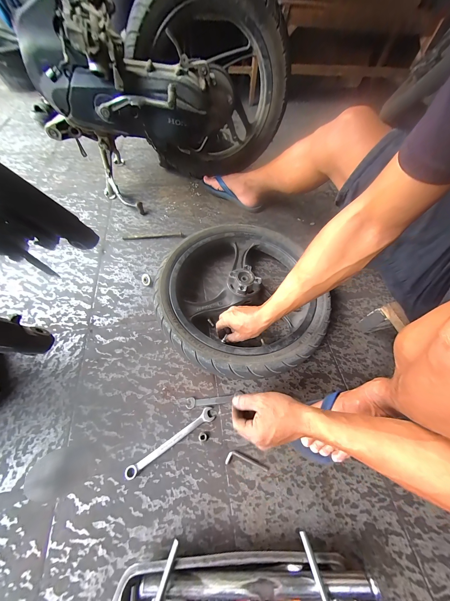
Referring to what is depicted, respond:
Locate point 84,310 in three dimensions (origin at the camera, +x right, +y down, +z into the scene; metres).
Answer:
(-0.369, 0.027, 0.551)

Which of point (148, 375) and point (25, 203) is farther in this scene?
point (148, 375)

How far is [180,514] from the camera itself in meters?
0.363

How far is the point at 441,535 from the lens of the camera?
36.3cm

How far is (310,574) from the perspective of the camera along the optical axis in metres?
0.301

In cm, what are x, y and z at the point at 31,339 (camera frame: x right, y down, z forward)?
(-21.9, 4.4, 23.7)

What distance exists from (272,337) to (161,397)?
296 millimetres

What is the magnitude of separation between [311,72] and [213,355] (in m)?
1.692

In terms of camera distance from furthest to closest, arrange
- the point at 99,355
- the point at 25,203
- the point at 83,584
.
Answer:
the point at 99,355, the point at 83,584, the point at 25,203

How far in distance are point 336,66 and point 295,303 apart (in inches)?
67.75

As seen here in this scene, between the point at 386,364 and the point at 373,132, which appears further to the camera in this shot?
the point at 386,364

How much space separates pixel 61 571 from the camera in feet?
1.057

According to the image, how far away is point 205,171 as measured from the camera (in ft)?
2.753

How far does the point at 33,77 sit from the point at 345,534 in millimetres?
1105

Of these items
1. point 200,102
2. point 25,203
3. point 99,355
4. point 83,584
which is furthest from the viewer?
point 200,102

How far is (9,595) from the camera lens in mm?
310

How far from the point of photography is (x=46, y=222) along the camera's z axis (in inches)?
10.33

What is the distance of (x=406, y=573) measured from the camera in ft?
1.113

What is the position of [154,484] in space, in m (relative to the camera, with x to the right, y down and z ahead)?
(-0.129, 0.334, 0.382)

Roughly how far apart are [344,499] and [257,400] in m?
0.264

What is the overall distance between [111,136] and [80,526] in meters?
0.909

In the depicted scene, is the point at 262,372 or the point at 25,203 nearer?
the point at 25,203

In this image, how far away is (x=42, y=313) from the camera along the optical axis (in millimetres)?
542
